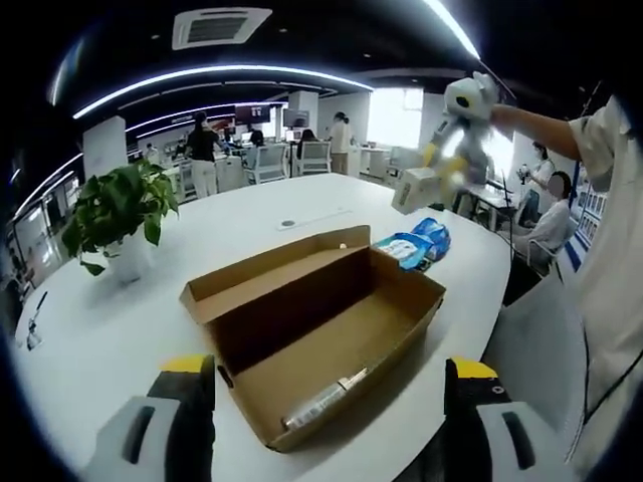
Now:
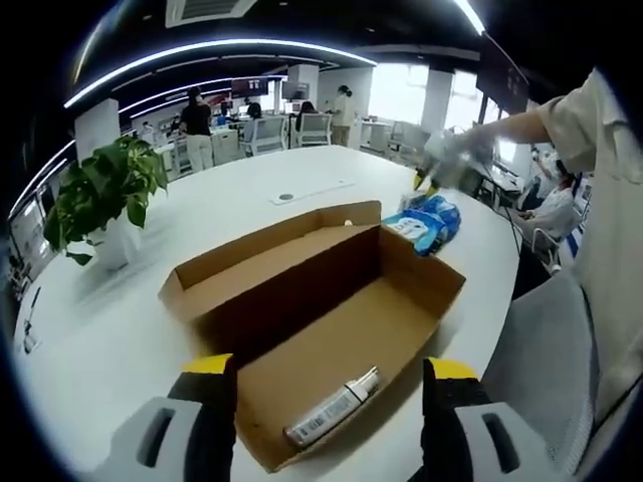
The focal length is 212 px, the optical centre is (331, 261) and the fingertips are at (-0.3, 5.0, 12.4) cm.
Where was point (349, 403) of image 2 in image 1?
[340, 397]
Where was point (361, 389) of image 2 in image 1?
[352, 386]
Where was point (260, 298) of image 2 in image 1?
[264, 307]
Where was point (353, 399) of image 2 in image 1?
[344, 394]
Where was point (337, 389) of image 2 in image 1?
[330, 385]
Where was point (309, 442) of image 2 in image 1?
[305, 429]
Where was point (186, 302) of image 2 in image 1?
[198, 311]
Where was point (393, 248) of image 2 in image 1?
[382, 267]
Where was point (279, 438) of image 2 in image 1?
[277, 427]
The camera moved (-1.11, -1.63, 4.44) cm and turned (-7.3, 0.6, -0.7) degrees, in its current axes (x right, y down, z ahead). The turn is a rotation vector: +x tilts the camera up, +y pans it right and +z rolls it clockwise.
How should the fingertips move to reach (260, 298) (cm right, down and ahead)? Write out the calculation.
Same point in image 1: (264, 307)
Lens distortion: small
Without the rotation = (264, 307) rotated by (7.3, -0.6, 0.7) degrees = (262, 279)
Parallax in y = 279 - 298 = -19 px
Pixels from centre = 279 - 261 = 18 px
Depth = (focal length · move down - pixels from centre · move ahead) / parallax = (212 · (-1.63) - 18 · 4.44) / (-19) = (-345.56 - 79.92) / (-19) = -425.48 / (-19) = 22.4 cm
Right of the camera ≈ -7.9 cm
Down from the camera ≈ 4.2 cm
Offset = (right, down, depth) - fingertips = (-7.9, 4.2, 22.4) - (-0.3, 5.0, 12.4) = (-7.6, -0.8, 10.0) cm
Between the fingers? no
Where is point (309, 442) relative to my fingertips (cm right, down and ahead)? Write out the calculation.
Same point in image 1: (305, 429)
Lens distortion: too large to triangulate
Estimated depth ≈ 14.2 cm
Right of the camera ≈ -2.0 cm
Down from the camera ≈ 16.8 cm
Offset = (right, down, depth) - fingertips = (-2.0, 16.8, 14.2) - (-0.3, 5.0, 12.4) = (-1.7, 11.8, 1.8) cm
Between the fingers? no
